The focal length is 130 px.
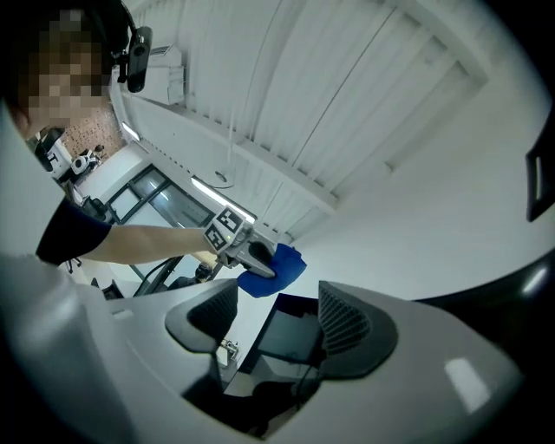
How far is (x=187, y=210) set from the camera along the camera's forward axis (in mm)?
2770

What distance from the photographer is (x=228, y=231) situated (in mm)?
266

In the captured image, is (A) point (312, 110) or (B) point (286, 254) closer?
(B) point (286, 254)

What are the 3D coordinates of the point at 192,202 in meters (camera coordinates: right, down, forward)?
(-2.118, -0.387, 2.880)

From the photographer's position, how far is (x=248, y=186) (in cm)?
204.4

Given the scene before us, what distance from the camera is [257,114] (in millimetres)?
1123

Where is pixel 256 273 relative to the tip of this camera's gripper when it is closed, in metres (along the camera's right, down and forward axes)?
(-0.045, 0.079, 0.189)

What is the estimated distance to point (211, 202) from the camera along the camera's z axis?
2791 millimetres

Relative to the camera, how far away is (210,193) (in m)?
1.828

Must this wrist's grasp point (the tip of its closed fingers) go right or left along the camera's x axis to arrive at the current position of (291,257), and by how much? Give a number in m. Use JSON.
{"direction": "right", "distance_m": 0.041}

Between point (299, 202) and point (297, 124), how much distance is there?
995 mm

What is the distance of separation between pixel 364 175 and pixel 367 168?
7.7 centimetres

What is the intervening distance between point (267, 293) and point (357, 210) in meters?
1.101

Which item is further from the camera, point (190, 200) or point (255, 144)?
point (190, 200)

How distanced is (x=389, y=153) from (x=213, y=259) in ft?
10.399

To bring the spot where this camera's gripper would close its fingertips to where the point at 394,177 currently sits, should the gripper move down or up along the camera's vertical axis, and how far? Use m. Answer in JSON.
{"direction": "up", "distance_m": 0.372}

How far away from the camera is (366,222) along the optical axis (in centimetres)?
87.5

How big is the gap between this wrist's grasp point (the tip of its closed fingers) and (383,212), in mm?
983

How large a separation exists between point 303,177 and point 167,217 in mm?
3090

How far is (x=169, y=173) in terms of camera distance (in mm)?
2709

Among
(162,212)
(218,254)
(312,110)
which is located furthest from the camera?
(162,212)

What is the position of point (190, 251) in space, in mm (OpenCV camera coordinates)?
(-214, 81, 281)

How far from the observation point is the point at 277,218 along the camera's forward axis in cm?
232.5

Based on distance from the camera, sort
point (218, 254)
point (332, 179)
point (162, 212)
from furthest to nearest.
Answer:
point (162, 212)
point (332, 179)
point (218, 254)

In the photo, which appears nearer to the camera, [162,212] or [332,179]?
[332,179]

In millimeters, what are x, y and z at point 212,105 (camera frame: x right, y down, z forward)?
(-789, -1369, 1195)

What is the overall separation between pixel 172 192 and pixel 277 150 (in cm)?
304.0
